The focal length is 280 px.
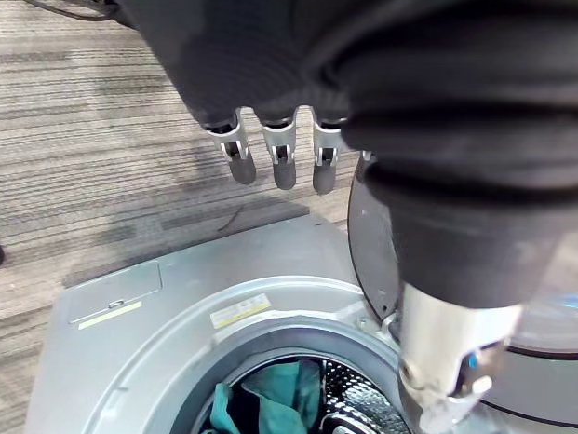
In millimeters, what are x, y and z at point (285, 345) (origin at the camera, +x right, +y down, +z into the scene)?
(-6, 189, 405)

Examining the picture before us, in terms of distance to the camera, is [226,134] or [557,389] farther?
[557,389]

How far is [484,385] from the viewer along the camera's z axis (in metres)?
0.076

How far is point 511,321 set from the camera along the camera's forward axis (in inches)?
2.53

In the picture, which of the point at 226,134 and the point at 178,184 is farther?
the point at 178,184

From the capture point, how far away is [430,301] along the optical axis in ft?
0.217

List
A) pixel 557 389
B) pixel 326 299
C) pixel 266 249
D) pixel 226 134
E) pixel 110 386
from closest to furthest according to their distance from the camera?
pixel 226 134 < pixel 557 389 < pixel 110 386 < pixel 326 299 < pixel 266 249

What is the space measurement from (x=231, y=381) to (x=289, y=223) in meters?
0.338

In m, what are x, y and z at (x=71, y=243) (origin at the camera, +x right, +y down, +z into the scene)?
(-0.386, 0.048, 0.507)

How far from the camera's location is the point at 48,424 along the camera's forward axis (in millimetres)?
310

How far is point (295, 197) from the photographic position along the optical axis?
0.695 m

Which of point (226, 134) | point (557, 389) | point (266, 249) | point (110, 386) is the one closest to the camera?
point (226, 134)

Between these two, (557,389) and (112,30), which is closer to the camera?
(557,389)

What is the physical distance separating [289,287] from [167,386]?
0.697 ft

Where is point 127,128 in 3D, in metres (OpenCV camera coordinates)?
(-0.264, -0.145, 0.474)

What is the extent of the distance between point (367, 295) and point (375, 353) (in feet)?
0.248

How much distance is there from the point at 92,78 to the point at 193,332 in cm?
40.0

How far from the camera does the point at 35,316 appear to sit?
0.530m

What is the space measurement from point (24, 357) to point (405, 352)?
0.765m

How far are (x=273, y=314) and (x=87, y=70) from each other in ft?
1.475

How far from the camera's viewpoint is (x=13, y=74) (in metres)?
0.391

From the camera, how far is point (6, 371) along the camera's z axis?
0.545 meters

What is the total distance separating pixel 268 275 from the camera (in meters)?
0.485
